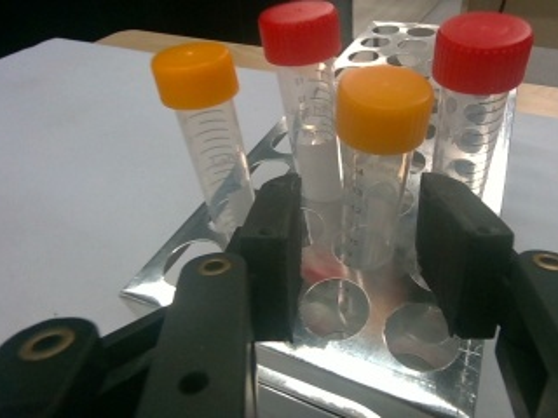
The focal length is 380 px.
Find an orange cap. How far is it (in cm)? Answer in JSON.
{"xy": [192, 67], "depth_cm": 9.3}
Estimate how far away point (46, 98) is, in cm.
36.8
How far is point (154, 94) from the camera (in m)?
0.364
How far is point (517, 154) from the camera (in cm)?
27.2
